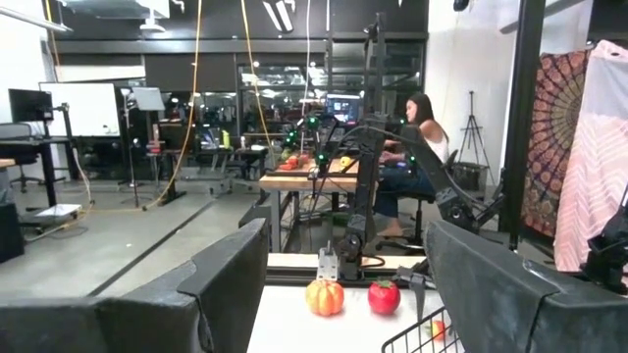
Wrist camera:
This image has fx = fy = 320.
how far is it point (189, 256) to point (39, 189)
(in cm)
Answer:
About 331.2 centimeters apart.
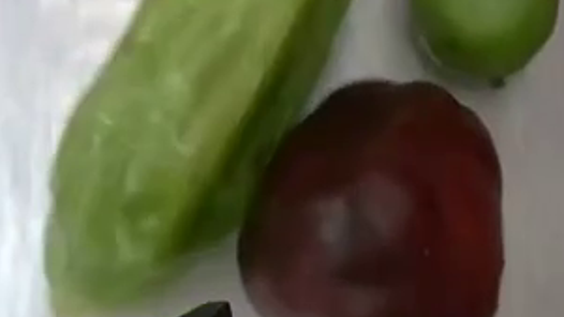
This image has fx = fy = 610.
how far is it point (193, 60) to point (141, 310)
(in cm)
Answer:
About 7.8 centimeters apart.
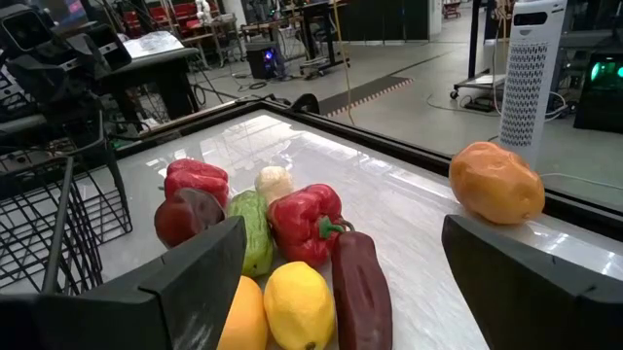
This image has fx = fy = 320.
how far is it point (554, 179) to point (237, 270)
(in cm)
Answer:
About 222.6 centimeters apart.
